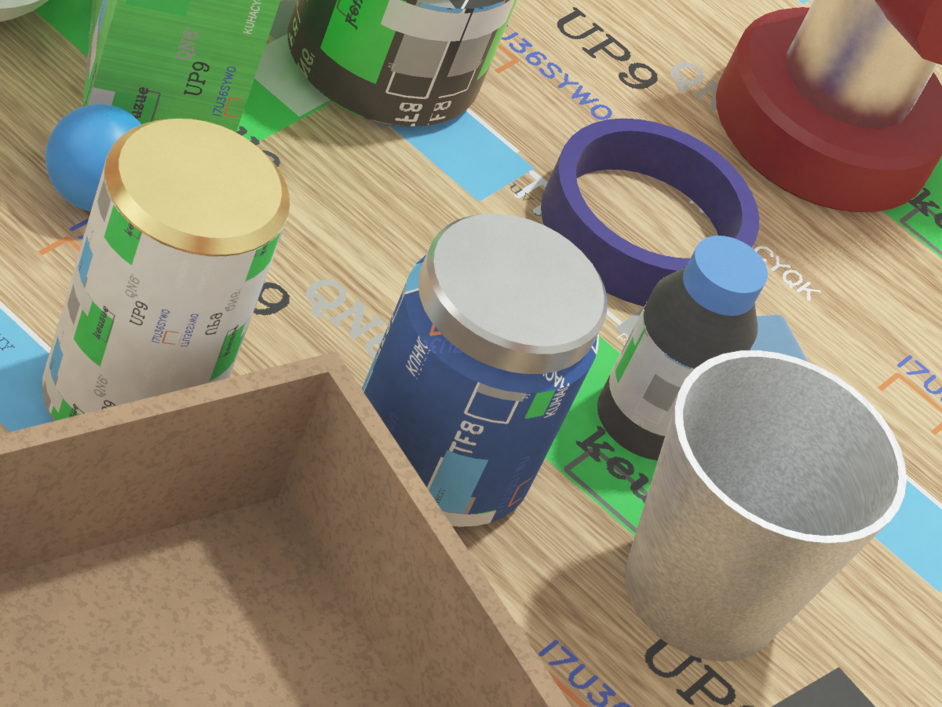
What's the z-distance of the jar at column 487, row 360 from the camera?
38.5 inches
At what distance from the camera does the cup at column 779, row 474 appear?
41.6 inches
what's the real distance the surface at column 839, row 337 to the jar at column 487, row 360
10.2 inches
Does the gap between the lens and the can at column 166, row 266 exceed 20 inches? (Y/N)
Y
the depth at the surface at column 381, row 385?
40.1 inches
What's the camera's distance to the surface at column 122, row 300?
37.7 inches
